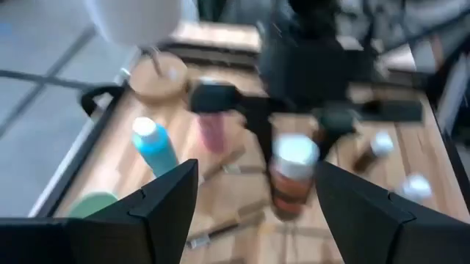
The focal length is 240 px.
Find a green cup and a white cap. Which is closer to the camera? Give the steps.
Green cup: pixel (95, 201), depth: about 33.9 cm
White cap: pixel (296, 150), depth: about 17.1 cm
Comparison: 17.1 < 33.9
Answer: white cap
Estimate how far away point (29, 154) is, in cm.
144.0
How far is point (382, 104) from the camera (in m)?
0.18
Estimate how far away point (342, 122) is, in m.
0.19
